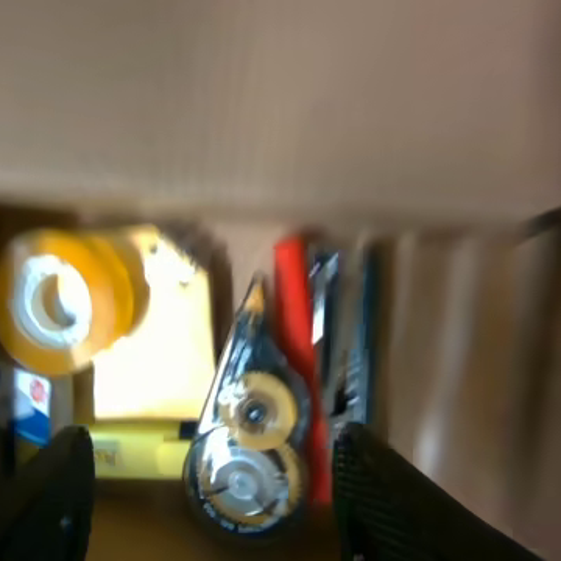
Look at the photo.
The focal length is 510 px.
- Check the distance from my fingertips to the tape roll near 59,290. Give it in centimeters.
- 13.3 centimetres.
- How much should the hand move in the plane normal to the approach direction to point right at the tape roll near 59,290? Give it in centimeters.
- Left: 6.2 centimetres, down: 2.0 centimetres.
